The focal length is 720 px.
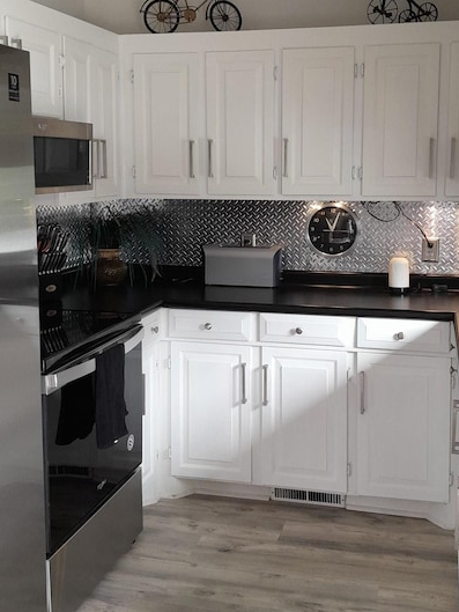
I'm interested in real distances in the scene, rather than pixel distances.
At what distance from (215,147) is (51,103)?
89 centimetres

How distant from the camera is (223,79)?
3457 mm

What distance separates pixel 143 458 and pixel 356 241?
1.51 meters

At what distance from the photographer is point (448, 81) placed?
3184 millimetres

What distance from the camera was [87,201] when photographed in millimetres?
3368

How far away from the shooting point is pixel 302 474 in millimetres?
3325

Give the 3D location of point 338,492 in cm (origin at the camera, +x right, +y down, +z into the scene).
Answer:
(49, 83, 330)

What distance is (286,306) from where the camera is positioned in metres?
3.19

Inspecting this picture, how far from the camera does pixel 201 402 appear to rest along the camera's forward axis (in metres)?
3.40

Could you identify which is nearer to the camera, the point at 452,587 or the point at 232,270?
the point at 452,587

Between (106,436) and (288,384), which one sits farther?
(288,384)

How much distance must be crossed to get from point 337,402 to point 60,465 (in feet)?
4.22

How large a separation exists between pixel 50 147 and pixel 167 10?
5.16ft

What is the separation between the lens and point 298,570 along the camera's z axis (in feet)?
9.39

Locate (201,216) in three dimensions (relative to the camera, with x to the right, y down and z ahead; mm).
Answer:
(-151, -487, 3925)

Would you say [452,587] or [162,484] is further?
[162,484]

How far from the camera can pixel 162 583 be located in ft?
9.20

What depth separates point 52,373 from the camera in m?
2.33

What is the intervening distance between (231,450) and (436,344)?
1.06m

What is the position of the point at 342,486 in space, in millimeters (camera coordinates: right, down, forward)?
(510, 806, 3287)

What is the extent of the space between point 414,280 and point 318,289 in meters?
0.50
